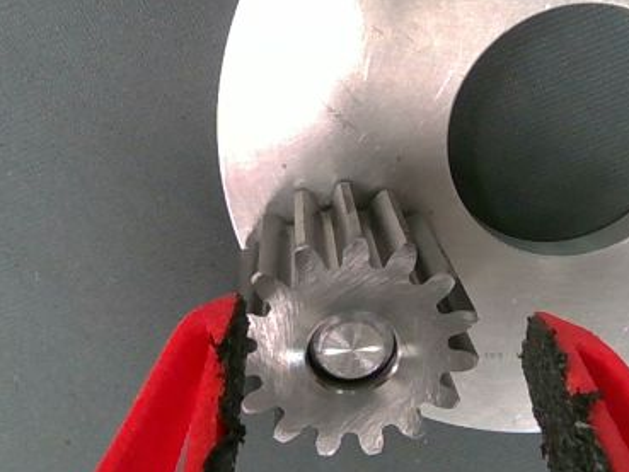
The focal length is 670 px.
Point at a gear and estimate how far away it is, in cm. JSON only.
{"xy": [365, 319], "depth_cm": 10.2}
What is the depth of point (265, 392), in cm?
10.6
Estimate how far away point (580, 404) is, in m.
0.079
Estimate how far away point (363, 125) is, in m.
0.123
